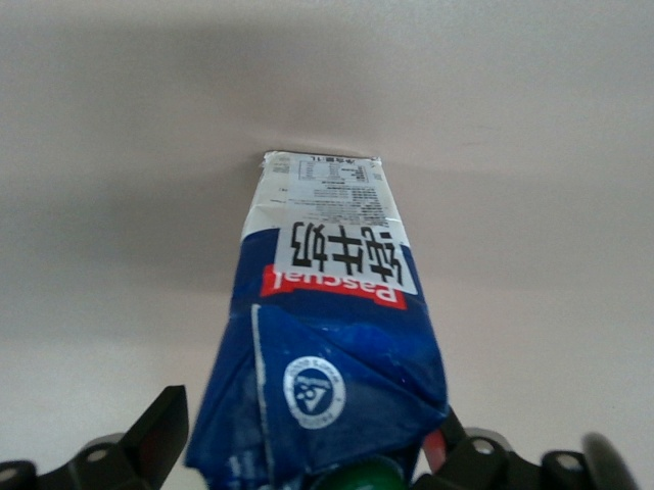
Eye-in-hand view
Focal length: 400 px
Operator: Which ways, and how much each, should the gripper shift so its fingertips land on the milk? No need to be exact.
Robot: 1 cm to the right / 4 cm up / 5 cm back
